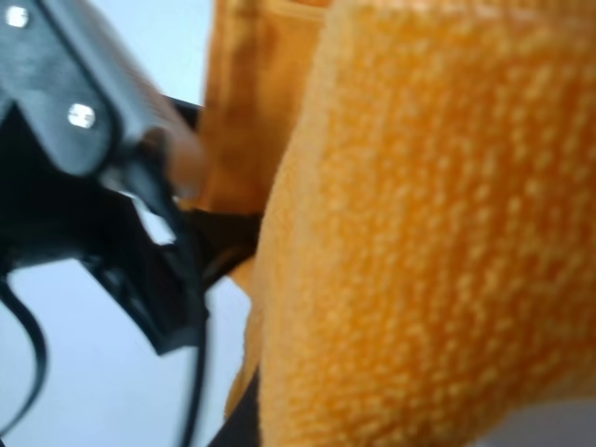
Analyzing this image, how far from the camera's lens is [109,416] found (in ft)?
0.361

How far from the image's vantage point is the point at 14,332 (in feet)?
1.861

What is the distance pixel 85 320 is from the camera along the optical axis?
46.2 centimetres

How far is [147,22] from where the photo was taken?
394 millimetres

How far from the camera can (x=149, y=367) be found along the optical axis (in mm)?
395

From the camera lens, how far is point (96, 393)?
4.10 inches

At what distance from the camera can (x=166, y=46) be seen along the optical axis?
0.379 metres

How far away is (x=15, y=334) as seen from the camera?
1.855 ft

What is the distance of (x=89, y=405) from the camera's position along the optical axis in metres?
0.102

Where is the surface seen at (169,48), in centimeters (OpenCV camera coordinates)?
(-8.4, -11.9, 37.6)
